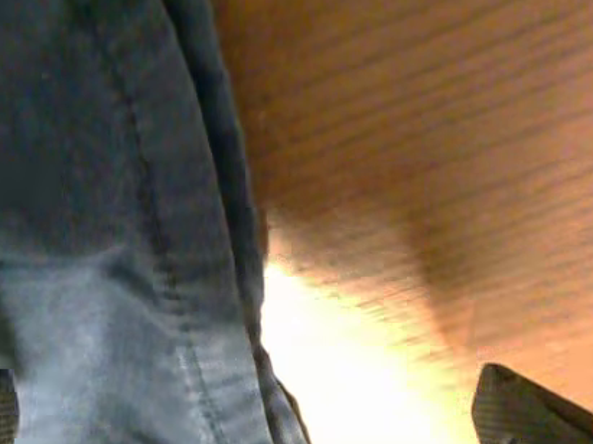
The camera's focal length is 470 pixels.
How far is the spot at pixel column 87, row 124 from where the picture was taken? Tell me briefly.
The camera is 8.1 cm from the spot at pixel column 87, row 124.
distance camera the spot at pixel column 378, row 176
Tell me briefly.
Depth: 9.2 cm.
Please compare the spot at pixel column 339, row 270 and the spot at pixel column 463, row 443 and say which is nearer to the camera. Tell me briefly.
The spot at pixel column 339, row 270, it seems.
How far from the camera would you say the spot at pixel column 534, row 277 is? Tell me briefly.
10.6 cm, roughly.
